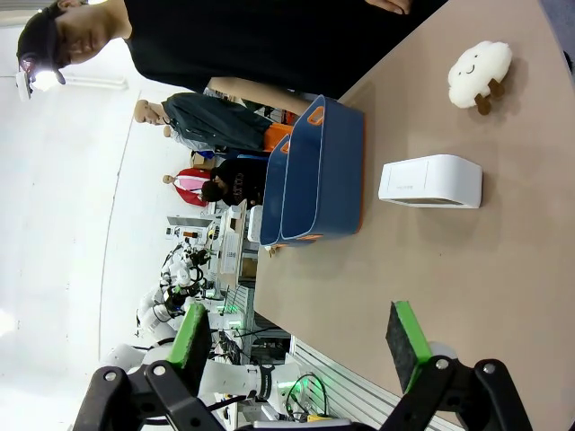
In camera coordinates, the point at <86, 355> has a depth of 13.7 ft.
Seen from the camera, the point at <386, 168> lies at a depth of 1.4 ft.
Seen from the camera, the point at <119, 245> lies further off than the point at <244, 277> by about 7.9 ft.
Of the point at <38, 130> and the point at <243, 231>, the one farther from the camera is the point at <38, 130>.
